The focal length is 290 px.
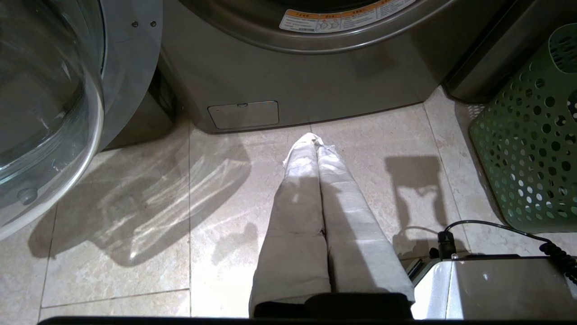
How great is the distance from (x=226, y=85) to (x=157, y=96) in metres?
0.192

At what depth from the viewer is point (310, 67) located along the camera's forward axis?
1.898ft

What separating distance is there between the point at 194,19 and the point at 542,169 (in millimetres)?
677

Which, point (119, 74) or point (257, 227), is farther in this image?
point (257, 227)

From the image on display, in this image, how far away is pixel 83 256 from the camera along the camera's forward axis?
679mm

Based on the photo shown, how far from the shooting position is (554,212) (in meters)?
0.545

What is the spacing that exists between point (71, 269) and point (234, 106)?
531 millimetres

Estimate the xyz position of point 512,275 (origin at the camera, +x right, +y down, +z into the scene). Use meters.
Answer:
(0.343, 0.170, 0.440)

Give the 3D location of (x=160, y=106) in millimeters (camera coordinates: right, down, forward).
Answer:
(-304, -136, 695)

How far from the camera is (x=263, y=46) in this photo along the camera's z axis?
50.6 centimetres

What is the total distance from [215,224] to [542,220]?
69.9 centimetres

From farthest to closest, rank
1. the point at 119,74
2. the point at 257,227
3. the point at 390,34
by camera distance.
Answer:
the point at 257,227 > the point at 390,34 > the point at 119,74

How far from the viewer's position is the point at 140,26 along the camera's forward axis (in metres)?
0.339

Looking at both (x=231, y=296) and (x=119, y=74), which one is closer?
(x=119, y=74)

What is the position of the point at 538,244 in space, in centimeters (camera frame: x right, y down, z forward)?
(60.1, 19.4, 69.3)

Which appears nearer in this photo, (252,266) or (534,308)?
(534,308)

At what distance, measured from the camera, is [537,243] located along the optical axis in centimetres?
69.4

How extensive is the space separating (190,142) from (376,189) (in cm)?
50.1

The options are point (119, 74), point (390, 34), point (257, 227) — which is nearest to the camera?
point (119, 74)

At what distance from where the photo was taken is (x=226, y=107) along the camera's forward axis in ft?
2.189

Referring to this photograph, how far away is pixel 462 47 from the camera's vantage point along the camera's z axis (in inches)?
24.43

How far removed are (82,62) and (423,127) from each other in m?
0.775

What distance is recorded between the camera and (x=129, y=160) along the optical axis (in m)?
0.766
